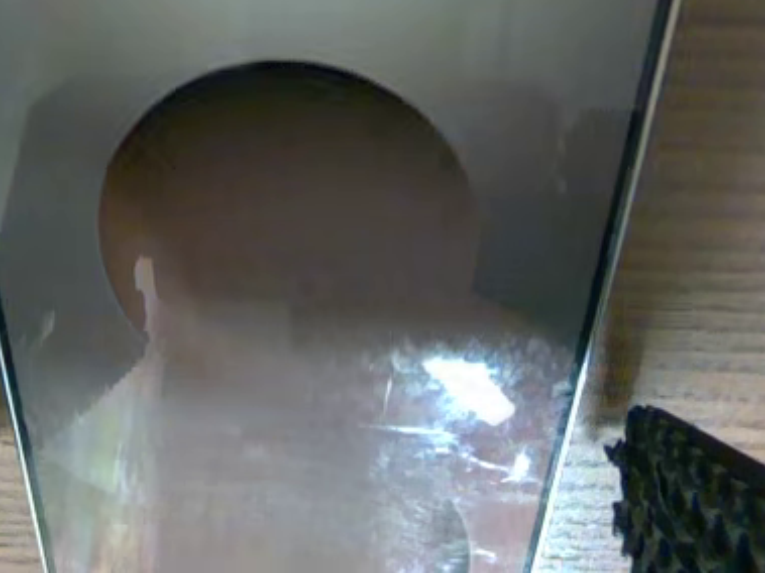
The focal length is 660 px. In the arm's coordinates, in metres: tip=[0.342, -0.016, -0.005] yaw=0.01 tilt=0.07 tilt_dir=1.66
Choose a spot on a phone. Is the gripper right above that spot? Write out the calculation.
Phone: at (305, 150)
Spot straight below the gripper: (303, 425)
Gap right in the picture: about 0.000 m
Gap up in the picture: about 0.043 m
Picture right, in the arm's axes = (cos(yaw), sin(yaw)) = (cos(0.01), sin(0.01)) = (1.000, 0.010)
Picture up, in the arm's axes = (-sin(yaw), cos(yaw)) = (-0.010, 1.000)
Move = gap right * picture right + gap up * picture up = 0.000 * (1.000, 0.010) + 0.043 * (-0.010, 1.000) = (0.000, 0.043) m
Goal = tip + move = (0.342, -0.016) + (0.000, 0.043) = (0.342, 0.027) m
Distance to move = sqrt(0.000^2 + 0.043^2) = 0.043 m
Lined up (within 0.02 m)? 0.043 >= 0.02, so no
